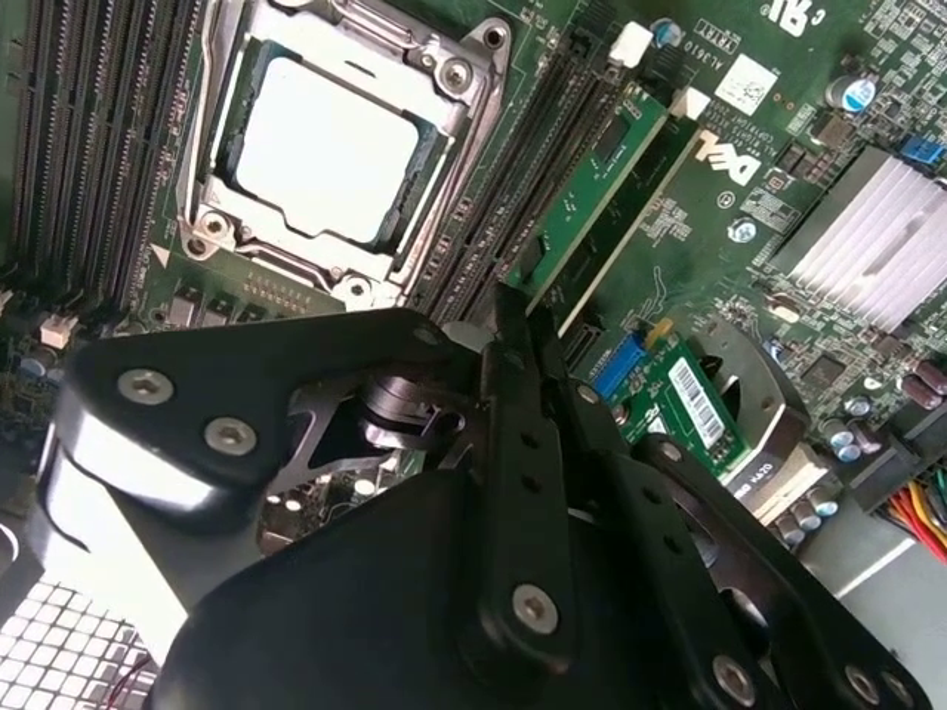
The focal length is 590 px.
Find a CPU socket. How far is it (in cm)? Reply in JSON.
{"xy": [344, 124], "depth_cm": 15.9}
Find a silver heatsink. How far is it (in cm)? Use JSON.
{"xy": [873, 244], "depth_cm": 16.9}
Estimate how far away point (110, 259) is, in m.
0.187
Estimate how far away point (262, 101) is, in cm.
15.6
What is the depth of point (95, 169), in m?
0.171
